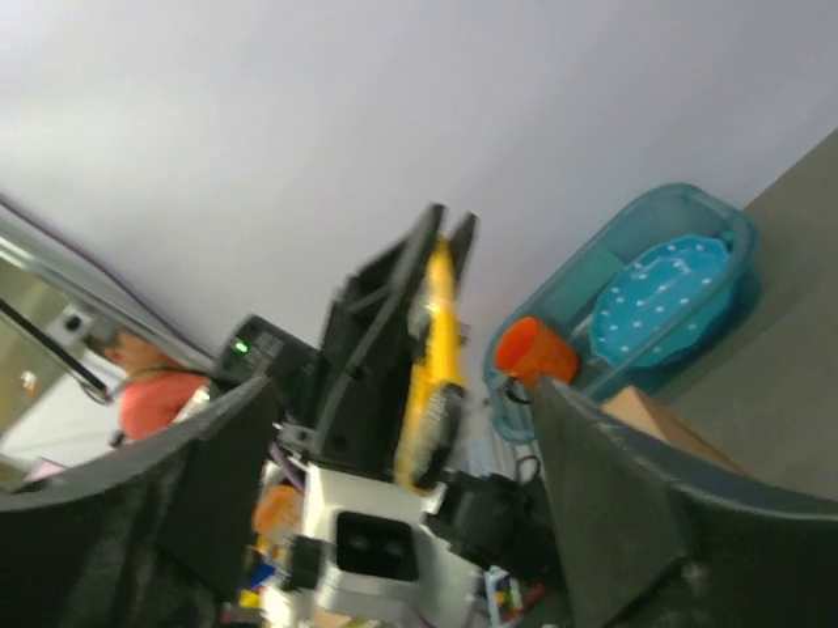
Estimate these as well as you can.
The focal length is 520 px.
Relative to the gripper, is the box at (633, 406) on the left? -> no
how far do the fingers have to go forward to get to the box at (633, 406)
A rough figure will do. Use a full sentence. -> For the fingertips to be even with the box at (633, 406), the arm must advance 10 cm.
